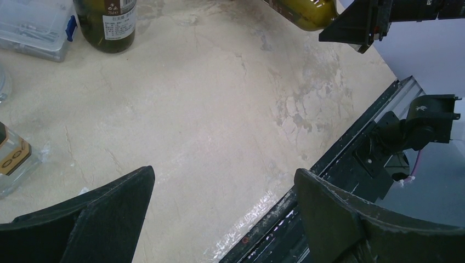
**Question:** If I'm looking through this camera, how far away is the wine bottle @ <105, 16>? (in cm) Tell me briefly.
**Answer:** The depth of the wine bottle @ <105, 16> is 29.0 cm.

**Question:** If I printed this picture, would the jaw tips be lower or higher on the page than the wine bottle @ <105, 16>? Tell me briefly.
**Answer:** The jaw tips are lower in the picture.

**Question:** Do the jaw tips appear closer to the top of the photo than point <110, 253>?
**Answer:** Yes.

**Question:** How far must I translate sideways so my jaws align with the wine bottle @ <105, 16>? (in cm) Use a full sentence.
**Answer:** To be in line with the wine bottle @ <105, 16>, the fingertips should slide 15.4 cm to the left.

